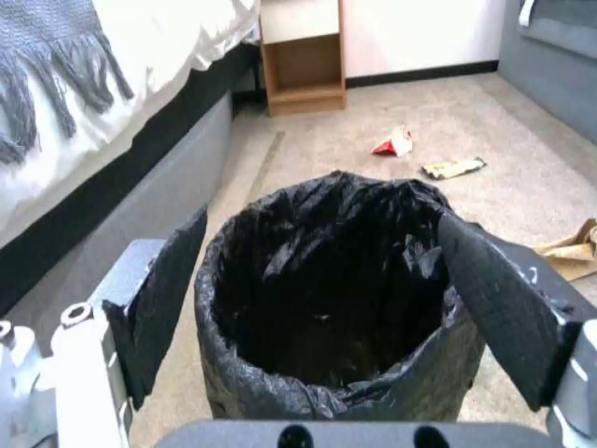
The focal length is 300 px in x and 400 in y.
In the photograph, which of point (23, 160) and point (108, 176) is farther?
point (108, 176)

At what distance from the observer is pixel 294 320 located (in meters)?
0.445

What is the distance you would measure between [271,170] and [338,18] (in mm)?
672

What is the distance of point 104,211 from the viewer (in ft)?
2.015

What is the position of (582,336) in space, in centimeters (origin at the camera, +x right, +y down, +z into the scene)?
(6.7, 2.0, 7.1)

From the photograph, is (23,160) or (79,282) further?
(79,282)

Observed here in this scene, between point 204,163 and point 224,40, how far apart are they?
373mm

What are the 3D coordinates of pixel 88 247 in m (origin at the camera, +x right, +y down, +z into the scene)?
(-0.403, 0.034, 0.584)

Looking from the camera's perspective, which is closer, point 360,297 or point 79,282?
point 360,297

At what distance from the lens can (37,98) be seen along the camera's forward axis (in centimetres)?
40.9

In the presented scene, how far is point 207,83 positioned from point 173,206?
1.392 ft

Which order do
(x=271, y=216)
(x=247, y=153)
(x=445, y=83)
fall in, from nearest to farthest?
(x=271, y=216)
(x=247, y=153)
(x=445, y=83)

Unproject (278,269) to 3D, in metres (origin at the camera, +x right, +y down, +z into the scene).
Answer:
(-0.025, 0.046, 0.404)

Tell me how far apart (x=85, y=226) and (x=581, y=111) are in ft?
4.728

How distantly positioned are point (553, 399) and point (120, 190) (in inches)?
29.01

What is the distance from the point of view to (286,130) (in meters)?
1.440

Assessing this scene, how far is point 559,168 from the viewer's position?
0.900 metres

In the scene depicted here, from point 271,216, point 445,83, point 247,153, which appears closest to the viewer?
point 271,216

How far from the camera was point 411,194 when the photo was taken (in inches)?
13.65

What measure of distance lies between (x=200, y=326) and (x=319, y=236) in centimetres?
20.1

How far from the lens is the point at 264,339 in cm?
41.1

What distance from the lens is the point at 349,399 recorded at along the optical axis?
0.630ft

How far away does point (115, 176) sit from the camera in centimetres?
63.5
